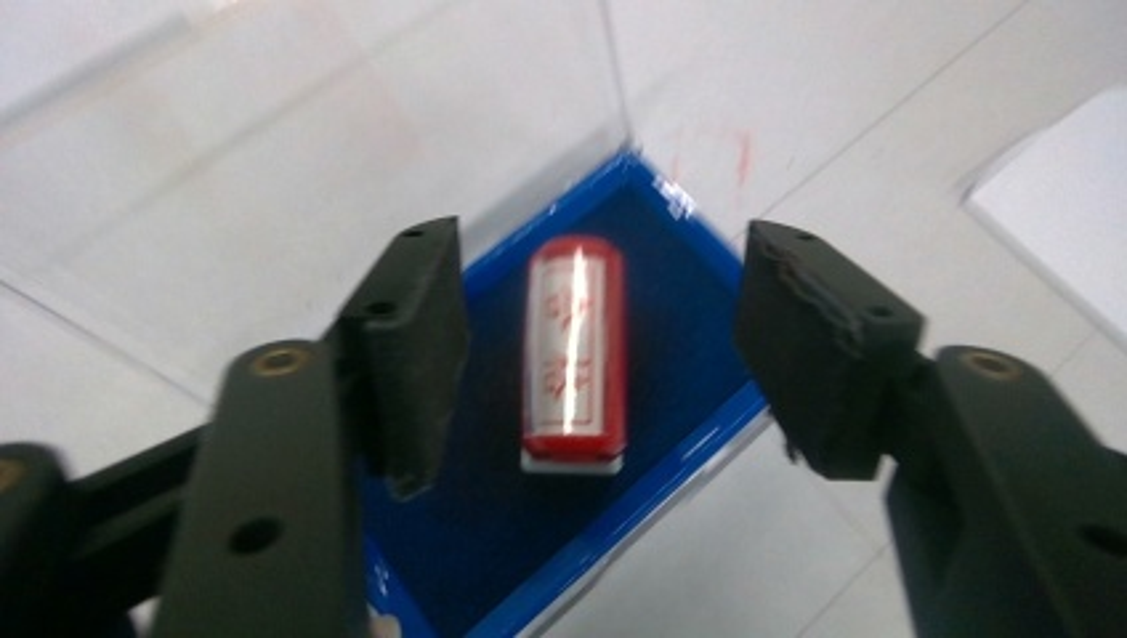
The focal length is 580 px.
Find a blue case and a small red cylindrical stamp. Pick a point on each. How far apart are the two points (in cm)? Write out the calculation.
Blue case: pixel (490, 546), depth: about 14.4 cm
Small red cylindrical stamp: pixel (572, 402), depth: about 12.9 cm
Gap in the image plane: about 4.3 cm
Depth gap = 14.4 - 12.9 = 1.5 cm
Total distance = sqrt(gap in the image plane^2 + depth gap^2) = sqrt(4.3^2 + 1.5^2) = 4.6 cm
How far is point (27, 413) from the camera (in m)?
0.168
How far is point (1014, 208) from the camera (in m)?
0.186
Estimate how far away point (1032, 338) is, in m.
0.174
